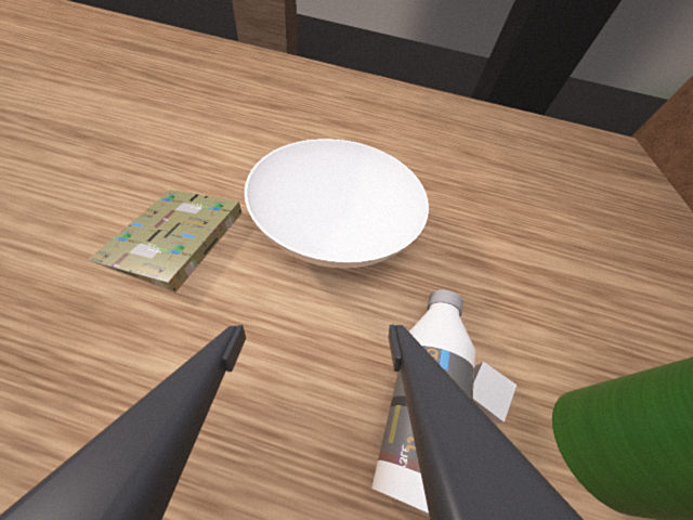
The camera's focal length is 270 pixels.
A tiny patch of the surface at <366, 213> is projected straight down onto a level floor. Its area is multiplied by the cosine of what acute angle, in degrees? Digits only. 34
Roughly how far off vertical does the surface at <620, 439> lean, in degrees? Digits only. 0
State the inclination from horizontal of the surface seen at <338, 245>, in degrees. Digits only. 0
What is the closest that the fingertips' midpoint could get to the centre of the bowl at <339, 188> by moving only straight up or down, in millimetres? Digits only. 188
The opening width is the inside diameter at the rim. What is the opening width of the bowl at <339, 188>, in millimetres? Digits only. 182
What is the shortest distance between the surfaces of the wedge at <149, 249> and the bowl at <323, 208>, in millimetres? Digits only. 37
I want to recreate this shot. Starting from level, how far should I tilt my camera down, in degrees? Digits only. 53
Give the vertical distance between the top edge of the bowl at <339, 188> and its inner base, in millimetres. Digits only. 60
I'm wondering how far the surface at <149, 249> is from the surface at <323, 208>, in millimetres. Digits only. 190
